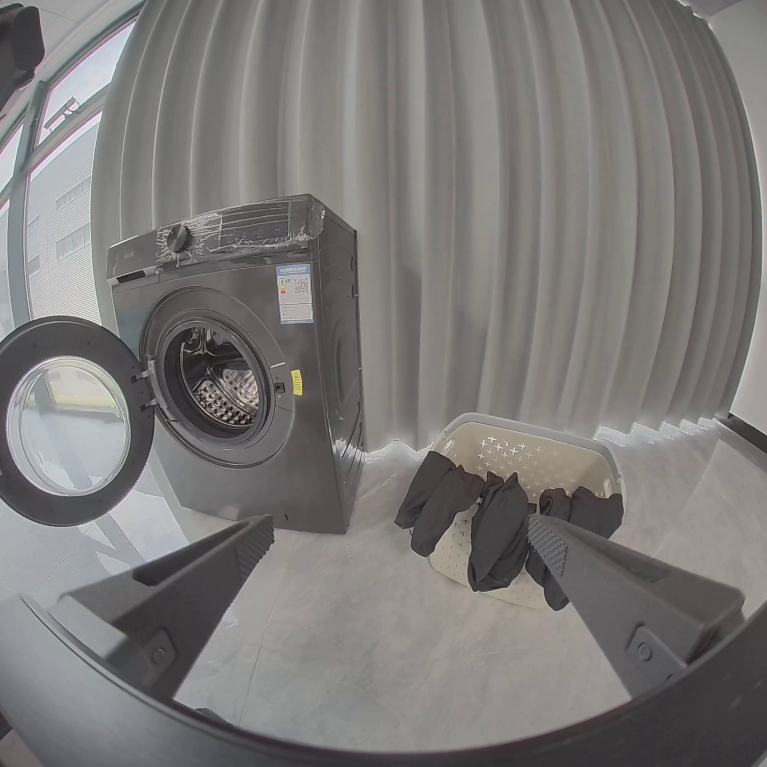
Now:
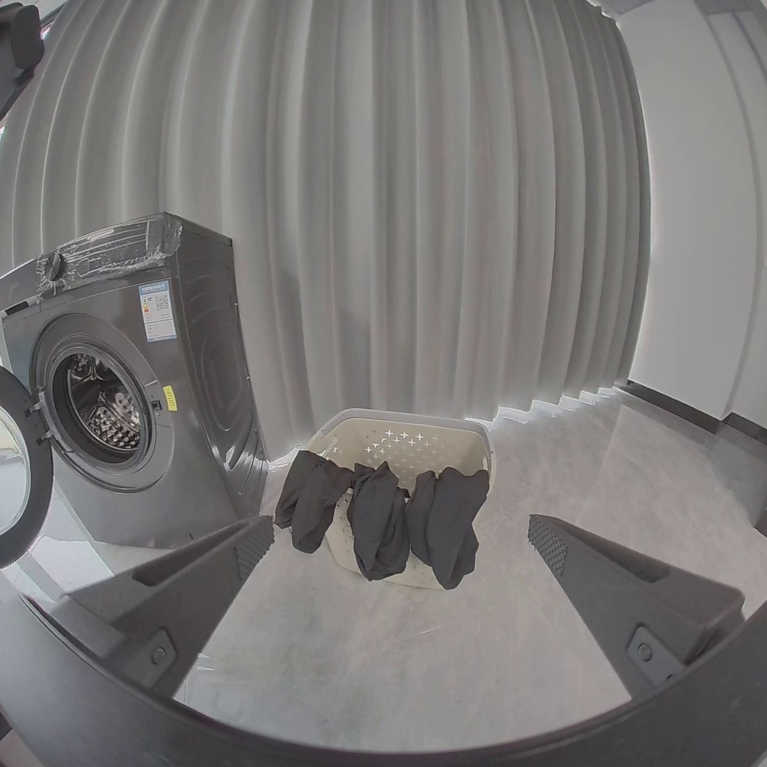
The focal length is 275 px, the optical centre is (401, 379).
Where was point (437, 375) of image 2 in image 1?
[545, 387]
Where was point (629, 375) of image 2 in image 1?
[730, 408]
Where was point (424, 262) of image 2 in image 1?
[546, 268]
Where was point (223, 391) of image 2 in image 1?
[343, 380]
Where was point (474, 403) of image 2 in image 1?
[575, 420]
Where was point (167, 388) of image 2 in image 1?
[295, 371]
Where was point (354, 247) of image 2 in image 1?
[477, 248]
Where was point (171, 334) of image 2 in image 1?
[308, 318]
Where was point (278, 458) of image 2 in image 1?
[374, 451]
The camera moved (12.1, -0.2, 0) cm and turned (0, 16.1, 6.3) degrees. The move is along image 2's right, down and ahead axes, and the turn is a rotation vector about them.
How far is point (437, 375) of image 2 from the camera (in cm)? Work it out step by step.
In image 1: (545, 387)
Lens distortion: too large to triangulate
Depth ≈ 116.6 cm
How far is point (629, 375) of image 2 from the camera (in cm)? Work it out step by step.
In image 1: (730, 408)
Lens distortion: too large to triangulate
Depth ≈ 164.3 cm
